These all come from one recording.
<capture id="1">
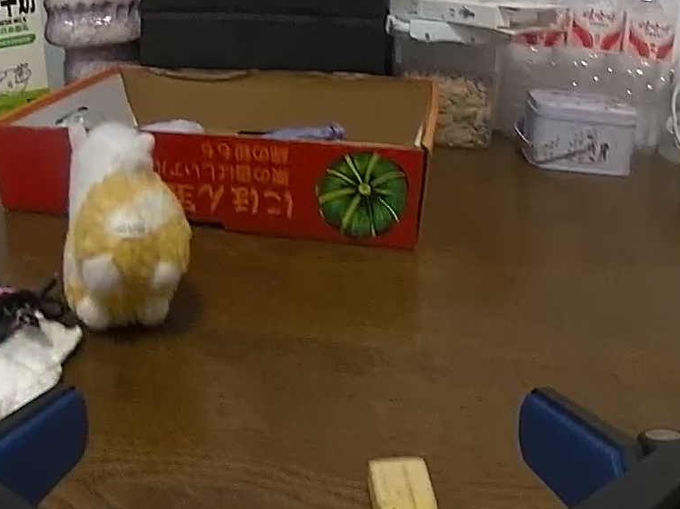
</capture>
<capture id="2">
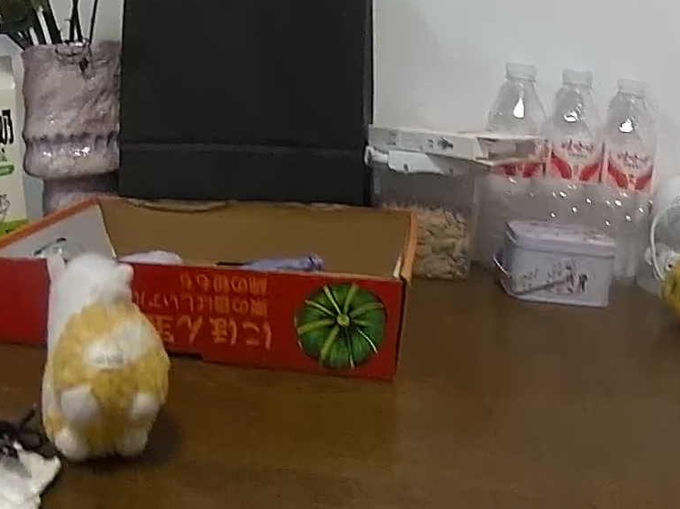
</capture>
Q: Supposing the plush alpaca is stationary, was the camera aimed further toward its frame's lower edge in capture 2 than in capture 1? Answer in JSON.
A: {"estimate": "no"}
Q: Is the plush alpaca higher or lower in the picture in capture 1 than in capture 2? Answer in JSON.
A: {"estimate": "higher"}
